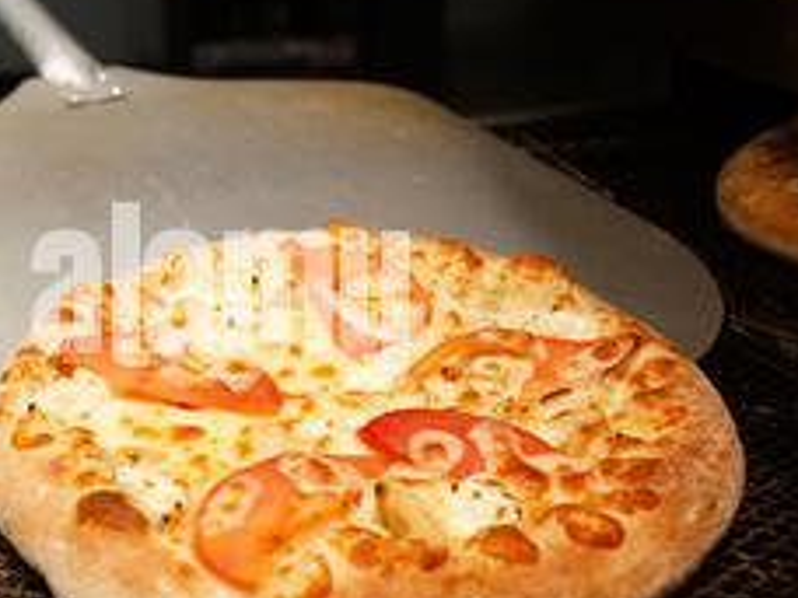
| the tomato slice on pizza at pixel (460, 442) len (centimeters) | 8 |
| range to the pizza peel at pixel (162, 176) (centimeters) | 95 |
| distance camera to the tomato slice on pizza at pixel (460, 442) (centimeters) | 76 |
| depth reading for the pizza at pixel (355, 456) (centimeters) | 76 |
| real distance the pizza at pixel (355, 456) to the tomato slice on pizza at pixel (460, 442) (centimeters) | 4 |
